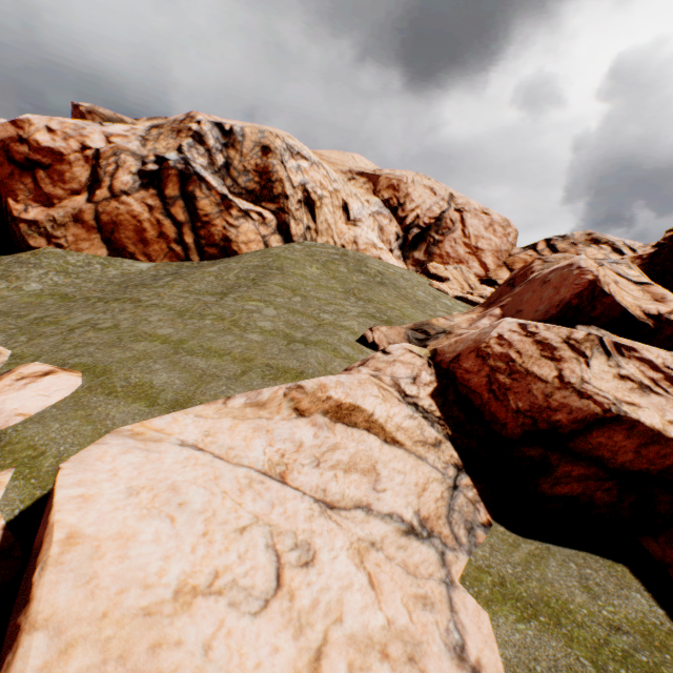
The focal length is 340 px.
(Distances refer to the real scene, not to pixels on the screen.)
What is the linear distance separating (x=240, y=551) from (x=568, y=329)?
9.82m

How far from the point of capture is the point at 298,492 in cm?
673

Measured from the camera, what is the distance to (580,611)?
612cm

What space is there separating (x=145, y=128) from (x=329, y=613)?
136ft

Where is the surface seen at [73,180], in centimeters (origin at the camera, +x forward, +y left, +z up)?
(2838, 2221, 1317)

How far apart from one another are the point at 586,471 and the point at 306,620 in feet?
23.5

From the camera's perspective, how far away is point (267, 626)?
4.57 metres

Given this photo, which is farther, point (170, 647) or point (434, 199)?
point (434, 199)

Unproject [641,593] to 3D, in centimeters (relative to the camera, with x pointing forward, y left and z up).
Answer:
(640, -581, -489)

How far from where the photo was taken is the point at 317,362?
12367mm

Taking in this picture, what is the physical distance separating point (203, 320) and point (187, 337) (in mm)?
2229

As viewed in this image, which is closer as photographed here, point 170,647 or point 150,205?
point 170,647

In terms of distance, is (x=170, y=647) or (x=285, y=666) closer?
(x=170, y=647)

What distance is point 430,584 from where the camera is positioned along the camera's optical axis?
20.4ft

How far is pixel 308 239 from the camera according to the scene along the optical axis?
120ft

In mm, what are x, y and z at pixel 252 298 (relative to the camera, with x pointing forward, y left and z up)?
(18984, 4716, 2165)

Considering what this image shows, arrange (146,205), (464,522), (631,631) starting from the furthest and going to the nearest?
(146,205) > (464,522) > (631,631)

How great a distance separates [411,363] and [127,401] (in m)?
8.54

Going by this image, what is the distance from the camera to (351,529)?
6.54 metres

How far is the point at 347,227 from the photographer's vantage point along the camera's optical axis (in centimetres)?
4247

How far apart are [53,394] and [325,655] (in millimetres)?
9145

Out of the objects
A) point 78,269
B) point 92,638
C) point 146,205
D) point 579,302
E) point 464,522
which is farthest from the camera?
point 146,205

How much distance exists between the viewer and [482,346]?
9891 mm
